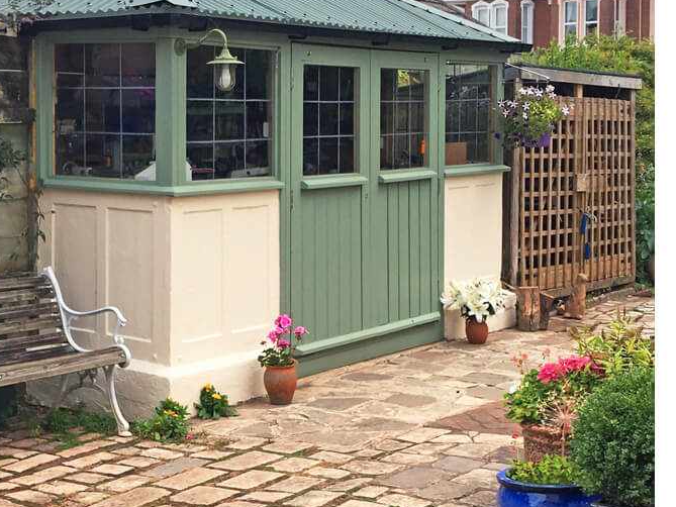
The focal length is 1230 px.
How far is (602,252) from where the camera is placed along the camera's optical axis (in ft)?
42.2

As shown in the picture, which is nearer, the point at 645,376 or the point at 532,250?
the point at 645,376

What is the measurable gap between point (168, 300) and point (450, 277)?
11.8 feet

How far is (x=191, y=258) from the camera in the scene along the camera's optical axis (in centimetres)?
780

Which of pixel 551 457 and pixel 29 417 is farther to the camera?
pixel 29 417

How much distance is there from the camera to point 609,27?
35.0 m

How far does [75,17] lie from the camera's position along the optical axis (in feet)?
25.2

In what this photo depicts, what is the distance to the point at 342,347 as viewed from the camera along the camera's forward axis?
9269 millimetres

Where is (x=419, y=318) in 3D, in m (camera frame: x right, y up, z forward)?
(0.67, -0.54, 10.17)

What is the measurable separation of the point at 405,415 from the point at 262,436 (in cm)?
103

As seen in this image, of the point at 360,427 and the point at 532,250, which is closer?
the point at 360,427

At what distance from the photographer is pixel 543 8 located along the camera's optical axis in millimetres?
37123

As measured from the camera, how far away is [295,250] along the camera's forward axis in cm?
865

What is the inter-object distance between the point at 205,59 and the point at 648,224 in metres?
7.54

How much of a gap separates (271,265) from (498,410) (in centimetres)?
183

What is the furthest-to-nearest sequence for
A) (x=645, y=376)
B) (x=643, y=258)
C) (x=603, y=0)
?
1. (x=603, y=0)
2. (x=643, y=258)
3. (x=645, y=376)

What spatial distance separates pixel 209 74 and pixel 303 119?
103 cm

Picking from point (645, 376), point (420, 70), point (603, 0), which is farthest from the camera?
point (603, 0)

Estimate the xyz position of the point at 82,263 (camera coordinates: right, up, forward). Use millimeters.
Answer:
(-1692, -63, 8130)

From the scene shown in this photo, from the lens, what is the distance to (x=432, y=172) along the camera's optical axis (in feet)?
33.5

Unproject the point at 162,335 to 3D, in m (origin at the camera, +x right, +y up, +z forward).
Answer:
(-1.10, -0.52, 7.72)

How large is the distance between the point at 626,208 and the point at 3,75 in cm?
750

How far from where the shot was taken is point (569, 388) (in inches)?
214
